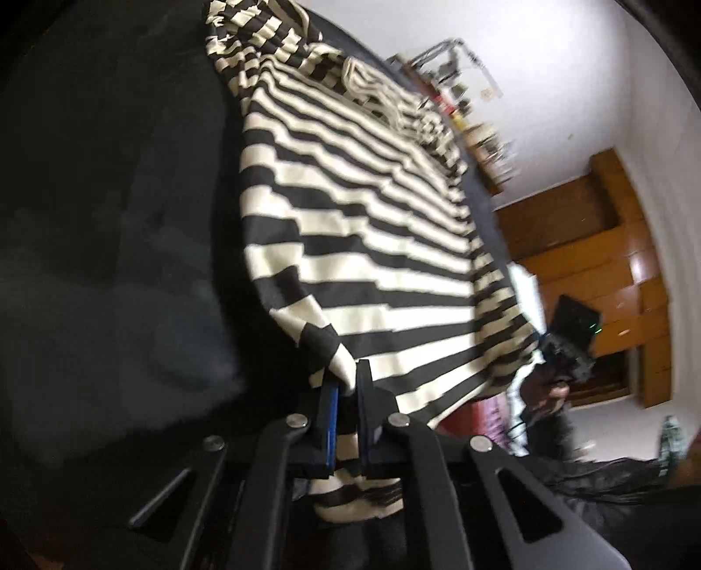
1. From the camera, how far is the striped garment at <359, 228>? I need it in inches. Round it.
7 inches.
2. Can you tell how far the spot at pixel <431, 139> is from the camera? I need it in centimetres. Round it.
35 centimetres.
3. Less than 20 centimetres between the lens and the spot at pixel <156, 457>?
Yes.
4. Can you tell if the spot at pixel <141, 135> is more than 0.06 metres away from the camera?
Yes.
